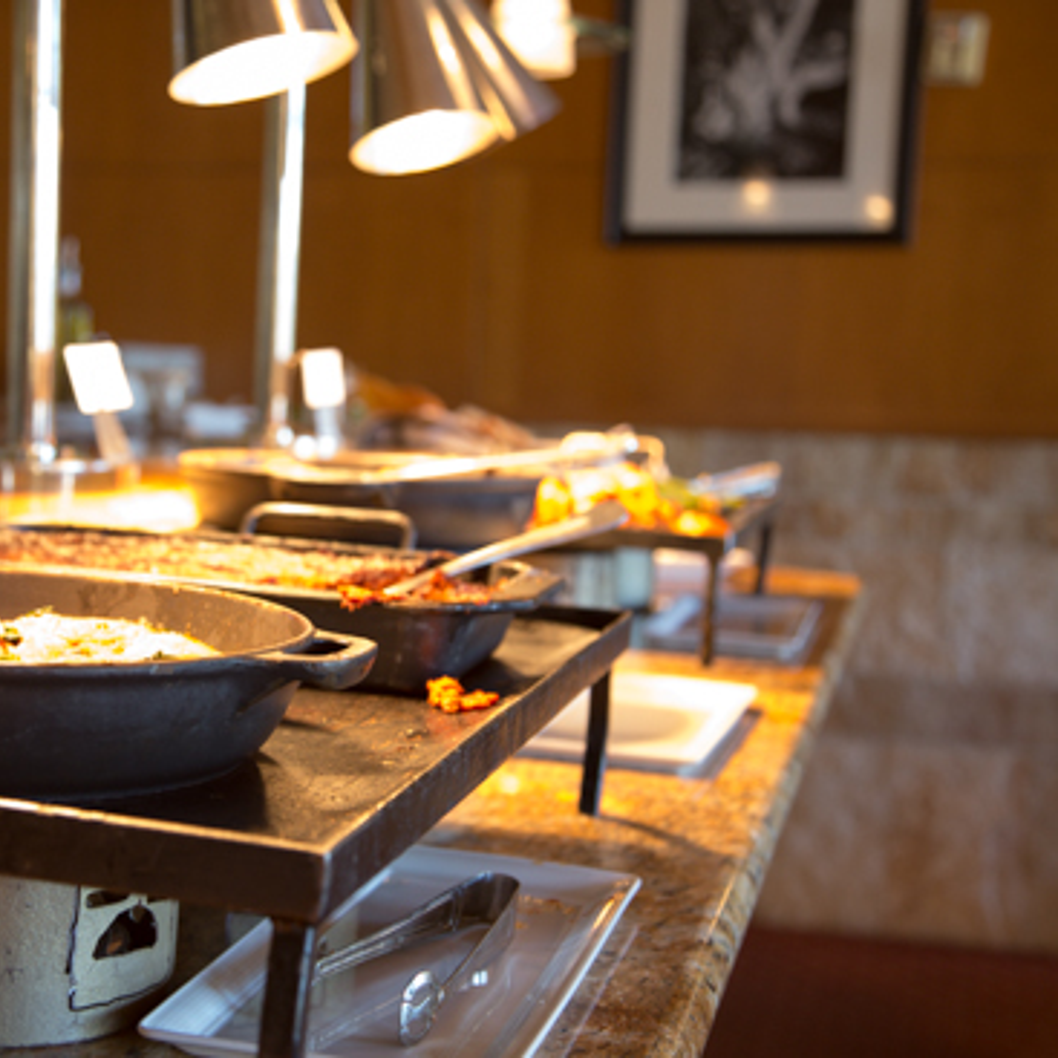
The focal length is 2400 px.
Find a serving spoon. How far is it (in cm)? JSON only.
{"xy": [520, 546], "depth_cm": 152.1}
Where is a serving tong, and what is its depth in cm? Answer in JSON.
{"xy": [425, 926], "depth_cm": 137.1}
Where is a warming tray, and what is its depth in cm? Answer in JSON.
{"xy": [393, 627], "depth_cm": 132.9}
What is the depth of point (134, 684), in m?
1.07
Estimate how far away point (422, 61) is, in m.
1.84
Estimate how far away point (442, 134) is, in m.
1.96
